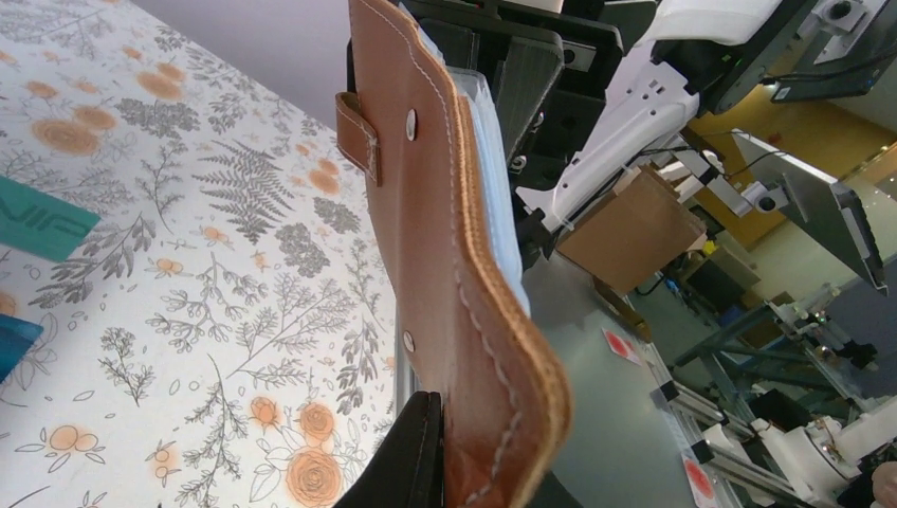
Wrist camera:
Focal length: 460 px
To protect a centred gripper from the teal-green card at (37, 220), on which side should a bumper pad go, right or left?
Left
If you index the photo as a matrix with rows counted from the top, does the teal-green card at (37, 220) sit in an earlier row than the blue card at (12, 344)?
Yes
Should someone push the teal-green card at (37, 220) leftward, as the camera sees it, to bring it within the gripper's reach?
No
